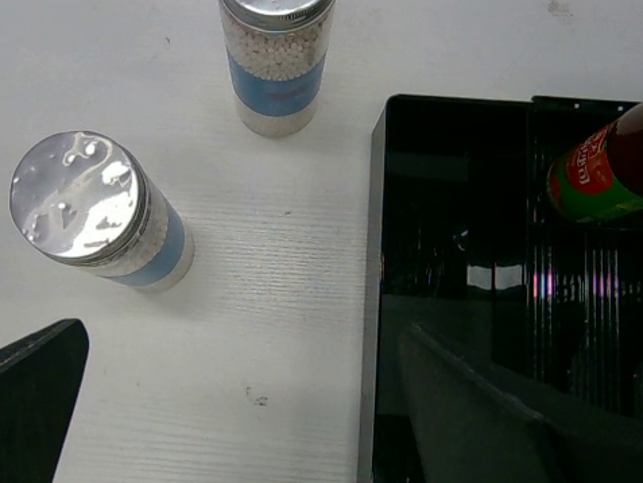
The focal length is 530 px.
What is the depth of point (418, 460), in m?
0.343
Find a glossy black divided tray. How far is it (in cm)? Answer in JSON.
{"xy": [583, 309], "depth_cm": 34.8}
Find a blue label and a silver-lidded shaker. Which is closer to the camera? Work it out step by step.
Blue label: pixel (268, 97), depth: about 31.3 cm
Silver-lidded shaker: pixel (85, 203), depth: about 22.1 cm
Compare the depths: 22.1 < 31.3
Answer: silver-lidded shaker
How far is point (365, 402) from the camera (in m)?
0.328
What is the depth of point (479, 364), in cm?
10.7
